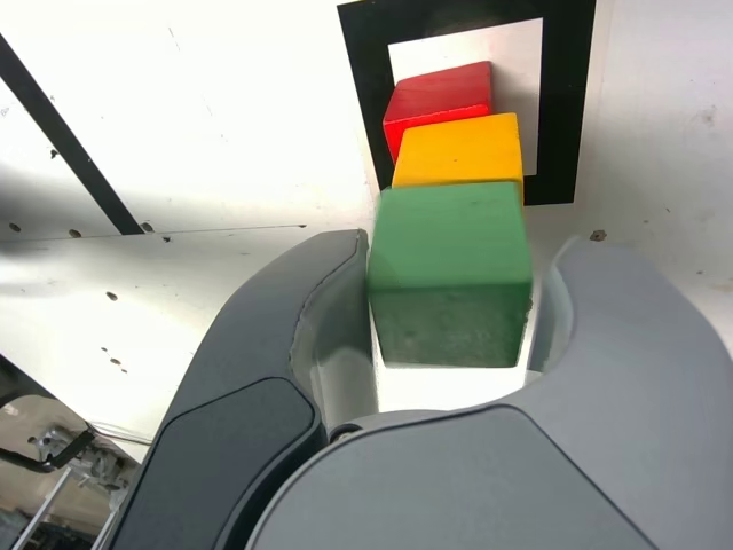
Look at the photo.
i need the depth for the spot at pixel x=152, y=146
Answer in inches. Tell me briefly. 9.8 in or so.
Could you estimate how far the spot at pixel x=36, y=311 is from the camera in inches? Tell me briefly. About 16.0 in.
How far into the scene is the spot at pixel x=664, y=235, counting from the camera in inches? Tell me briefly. Estimated at 8.9 in.
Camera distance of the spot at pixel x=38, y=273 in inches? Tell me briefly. Its depth is about 14.3 in.
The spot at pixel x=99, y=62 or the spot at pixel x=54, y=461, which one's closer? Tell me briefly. I'd say the spot at pixel x=99, y=62.
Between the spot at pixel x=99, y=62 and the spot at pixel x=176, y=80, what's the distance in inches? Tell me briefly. Around 1.6 in, point to point.
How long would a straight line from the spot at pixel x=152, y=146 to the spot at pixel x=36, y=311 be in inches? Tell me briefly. ~10.4 in
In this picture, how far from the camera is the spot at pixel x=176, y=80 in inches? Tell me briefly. Around 8.6 in.
